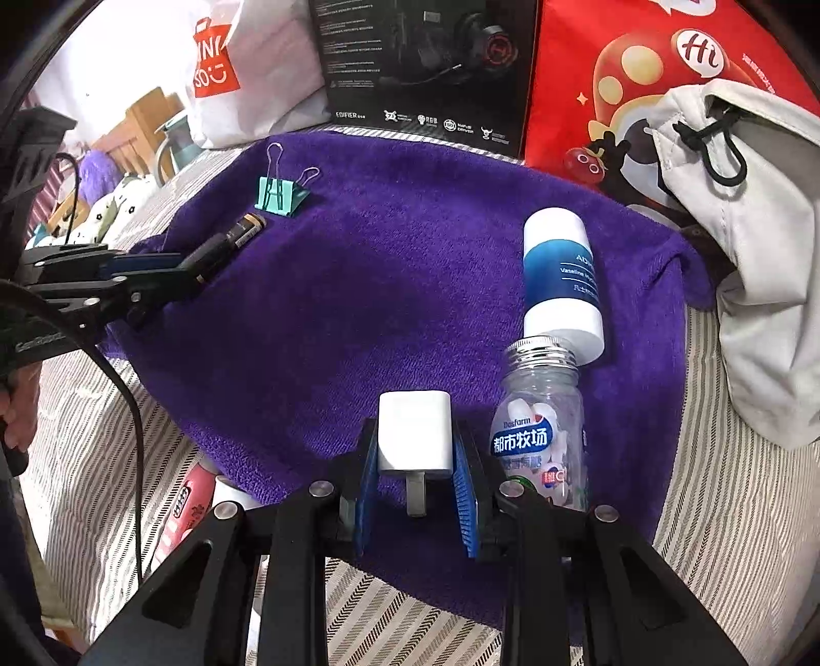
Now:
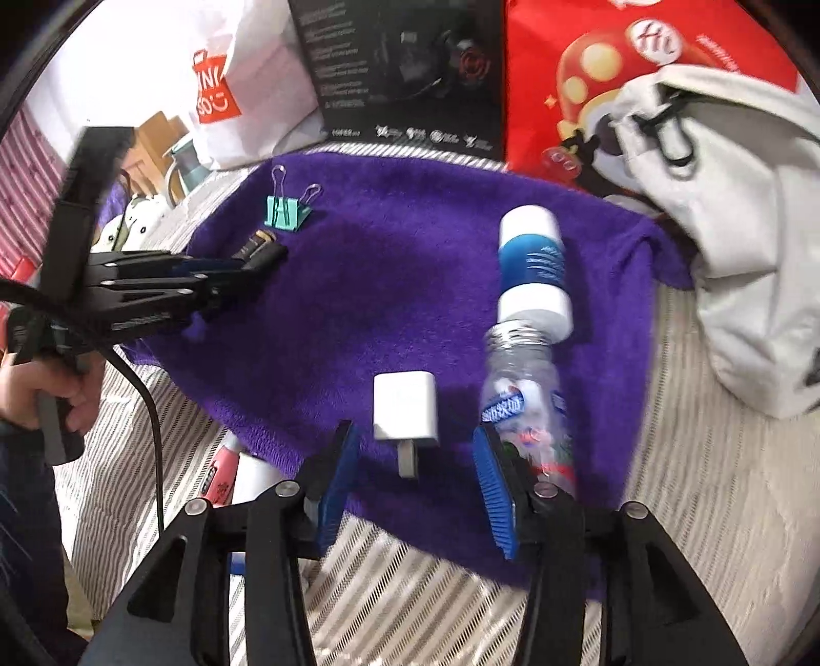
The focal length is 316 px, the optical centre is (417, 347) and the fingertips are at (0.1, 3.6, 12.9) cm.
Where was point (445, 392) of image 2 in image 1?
[459, 416]
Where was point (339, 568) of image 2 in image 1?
[334, 605]
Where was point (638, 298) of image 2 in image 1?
[667, 319]
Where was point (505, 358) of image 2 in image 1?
[526, 379]
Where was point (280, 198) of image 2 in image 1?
[274, 179]
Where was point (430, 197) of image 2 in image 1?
[442, 188]
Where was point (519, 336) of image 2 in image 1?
[545, 356]
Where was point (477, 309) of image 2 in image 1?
[495, 320]
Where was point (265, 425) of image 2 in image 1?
[246, 445]
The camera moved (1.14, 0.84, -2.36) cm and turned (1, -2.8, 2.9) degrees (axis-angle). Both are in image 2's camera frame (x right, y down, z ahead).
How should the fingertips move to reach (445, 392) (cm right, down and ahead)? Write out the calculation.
Same point in image 1: (459, 416)
Lens distortion: small
With the camera's turn undone = (459, 416) rotated by (-1, 2.8, -2.9) degrees = (479, 420)
Disparity in x = 479 − 445 = 34 px
Pixels from centre = 479 − 417 = 62 px
Depth = (focal length × move right − pixels from centre × move ahead) ÷ disparity = (316 × 1.14 − 62 × (-2.36)) ÷ 34 = (360.24 − (-146.32)) ÷ 34 = 506.56 ÷ 34 = 14.9 cm
Right of the camera = (x − centre x) × depth ÷ focal length = (445 − 417) × 14.9 ÷ 316 = 1.3 cm
Down from the camera = (y − centre y) × depth ÷ focal length = (392 − 347) × 14.9 ÷ 316 = 2.1 cm
From the fingertips = (right, down, depth) − fingertips = (1.3, 2.1, 14.9) − (0.1, 3.6, 12.9) = (1.2, -1.5, 2.0) cm
Between the fingers? no
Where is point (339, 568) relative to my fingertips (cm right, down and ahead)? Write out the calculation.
Same point in image 1: (334, 605)
Lens distortion: too large to triangulate
Depth by eye ≈ 12.2 cm
Right of the camera ≈ -3.8 cm
Down from the camera ≈ 10.7 cm
From the fingertips = (right, down, depth) − fingertips = (-3.8, 10.7, 12.2) − (0.1, 3.6, 12.9) = (-3.9, 7.1, -0.7) cm
Between the fingers? no
